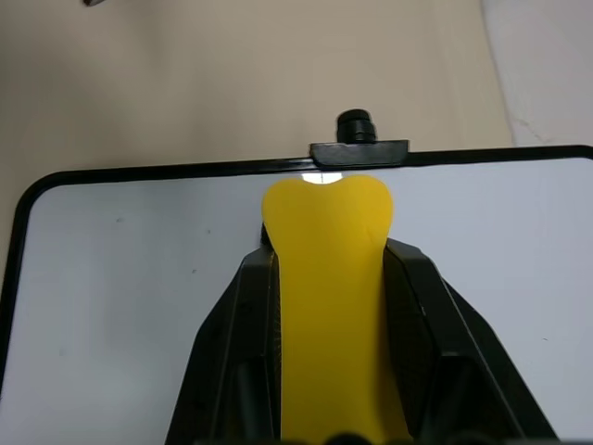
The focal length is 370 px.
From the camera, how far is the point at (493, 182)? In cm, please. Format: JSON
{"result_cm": 11.6}
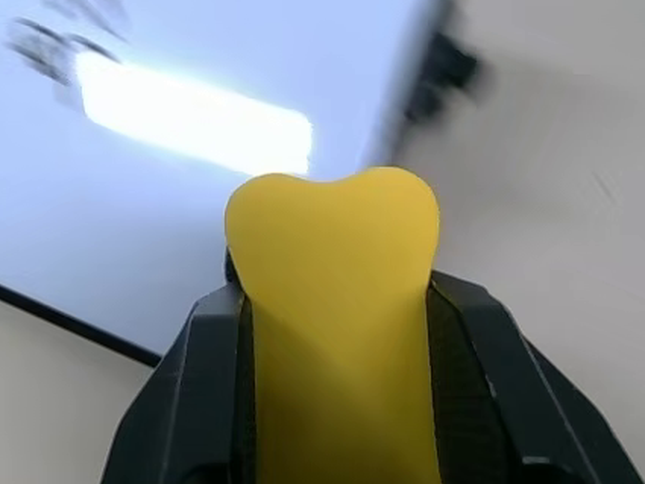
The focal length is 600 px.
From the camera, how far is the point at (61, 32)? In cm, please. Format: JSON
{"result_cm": 14.9}
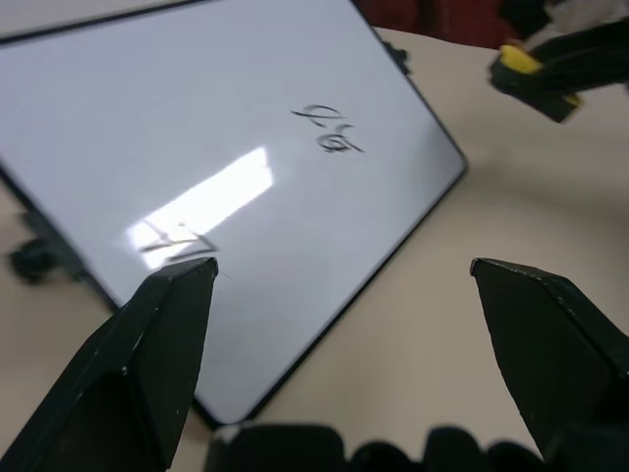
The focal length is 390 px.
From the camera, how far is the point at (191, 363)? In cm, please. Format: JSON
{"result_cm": 8.2}
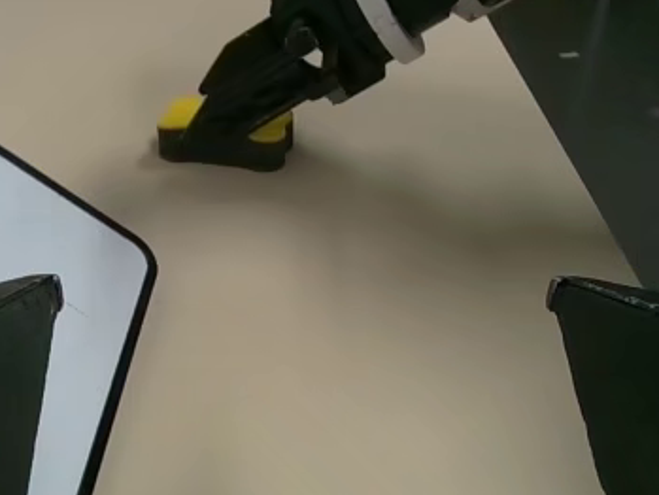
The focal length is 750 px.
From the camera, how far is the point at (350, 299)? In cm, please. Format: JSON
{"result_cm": 30.1}
